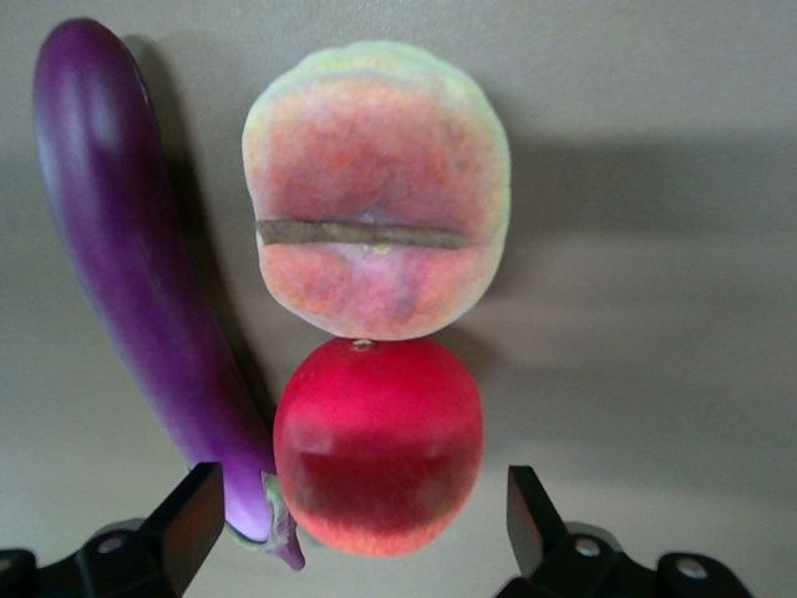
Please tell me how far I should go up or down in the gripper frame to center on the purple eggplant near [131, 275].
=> 67 mm up.
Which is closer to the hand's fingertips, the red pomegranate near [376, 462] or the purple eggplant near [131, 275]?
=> The red pomegranate.
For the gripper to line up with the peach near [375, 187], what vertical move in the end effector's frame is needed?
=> 92 mm up.
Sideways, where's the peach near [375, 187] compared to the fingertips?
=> 4 mm right.
